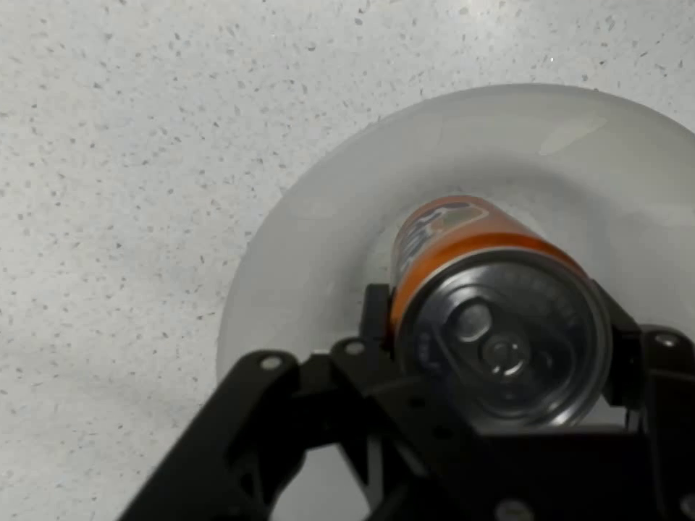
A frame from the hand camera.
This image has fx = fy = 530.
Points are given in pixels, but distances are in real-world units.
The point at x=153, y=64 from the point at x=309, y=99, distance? approx 0.069 meters
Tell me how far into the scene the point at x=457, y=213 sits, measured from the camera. Its depth is about 0.174 meters.
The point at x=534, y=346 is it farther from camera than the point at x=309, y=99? Nope.
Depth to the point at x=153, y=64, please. It's roughly 0.241 meters from the lens.
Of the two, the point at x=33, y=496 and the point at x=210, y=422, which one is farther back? The point at x=33, y=496 is farther.
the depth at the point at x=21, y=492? I'd say 0.299 meters.
